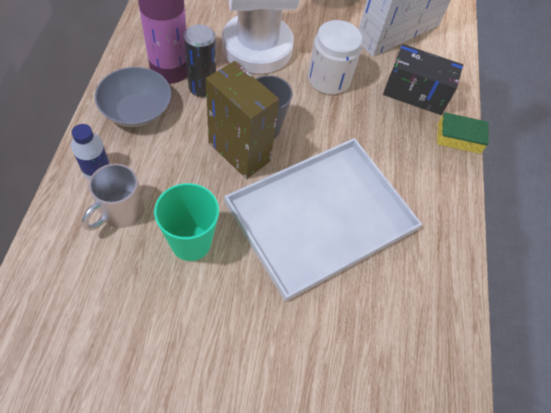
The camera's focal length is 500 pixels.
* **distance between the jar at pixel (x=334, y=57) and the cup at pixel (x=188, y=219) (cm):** 39.3
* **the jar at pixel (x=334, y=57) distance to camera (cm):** 90.8
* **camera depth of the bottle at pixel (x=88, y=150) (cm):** 78.3
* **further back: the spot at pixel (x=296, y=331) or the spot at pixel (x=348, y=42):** spot at pixel (x=348, y=42)
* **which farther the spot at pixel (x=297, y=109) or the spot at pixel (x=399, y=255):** spot at pixel (x=297, y=109)
